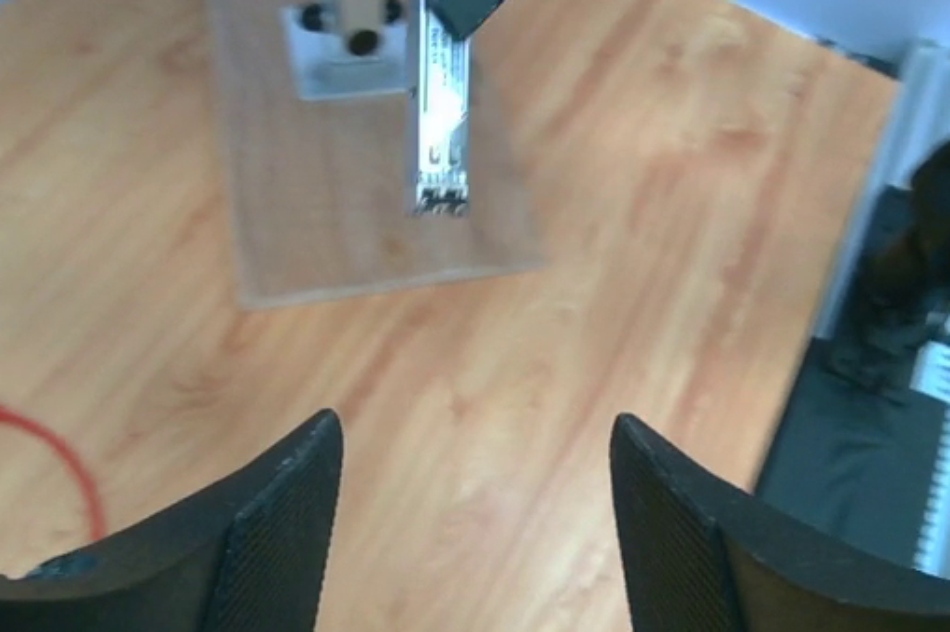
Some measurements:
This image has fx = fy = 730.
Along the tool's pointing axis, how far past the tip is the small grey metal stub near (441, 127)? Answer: Something like 68 millimeters.
